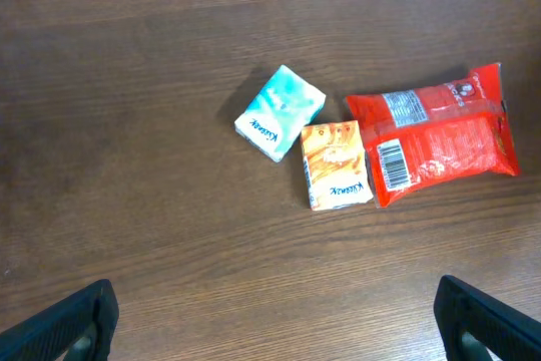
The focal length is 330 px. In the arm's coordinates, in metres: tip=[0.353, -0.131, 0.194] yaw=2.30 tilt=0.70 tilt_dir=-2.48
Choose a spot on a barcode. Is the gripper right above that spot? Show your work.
Barcode: at (390, 149)
Where the gripper would land: (261, 273)
Error right in the image ≈ 0.111 m
Error up in the image ≈ 0.108 m
Image right, in the arm's axes = (cos(yaw), sin(yaw)) = (cos(2.30), sin(2.30)) = (-0.666, 0.746)
Image up, in the arm's axes = (-sin(yaw), cos(yaw)) = (-0.746, -0.666)
Move = error right · image right + error up · image up = 0.111 · (-0.666, 0.746) + 0.108 · (-0.746, -0.666) = (-0.154, 0.011) m
Target = tip + move = (0.353, -0.131) + (-0.154, 0.011) = (0.199, -0.120) m
Length of the move = √((-0.154)² + 0.011²) = 0.154 m
Lined up (within 0.02 m)? 0.154 ≥ 0.02, so no
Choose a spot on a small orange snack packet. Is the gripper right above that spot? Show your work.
Small orange snack packet: at (332, 140)
Where the gripper would land: (261, 273)
Error right in the image ≈ 0.059 m
Error up in the image ≈ 0.116 m
Image right, in the arm's axes = (cos(yaw), sin(yaw)) = (cos(2.30), sin(2.30)) = (-0.666, 0.746)
Image up, in the arm's axes = (-sin(yaw), cos(yaw)) = (-0.746, -0.666)
Move = error right · image right + error up · image up = 0.059 · (-0.666, 0.746) + 0.116 · (-0.746, -0.666) = (-0.126, -0.033) m
Target = tip + move = (0.353, -0.131) + (-0.126, -0.033) = (0.227, -0.164) m
Length of the move = √((-0.126)² + (-0.033)²) = 0.130 m
Lined up (within 0.02 m)? 0.130 ≥ 0.02, so no
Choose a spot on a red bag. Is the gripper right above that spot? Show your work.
Red bag: at (434, 128)
Where the gripper would land: (261, 273)
Error right in the image ≈ 0.153 m
Error up in the image ≈ 0.129 m
Image right, in the arm's axes = (cos(yaw), sin(yaw)) = (cos(2.30), sin(2.30)) = (-0.666, 0.746)
Image up, in the arm's axes = (-sin(yaw), cos(yaw)) = (-0.746, -0.666)
Move = error right · image right + error up · image up = 0.153 · (-0.666, 0.746) + 0.129 · (-0.746, -0.666) = (-0.198, 0.028) m
Target = tip + move = (0.353, -0.131) + (-0.198, 0.028) = (0.155, -0.103) m
Length of the move = √((-0.198)² + 0.028²) = 0.200 m
Lined up (within 0.02 m)? 0.200 ≥ 0.02, so no
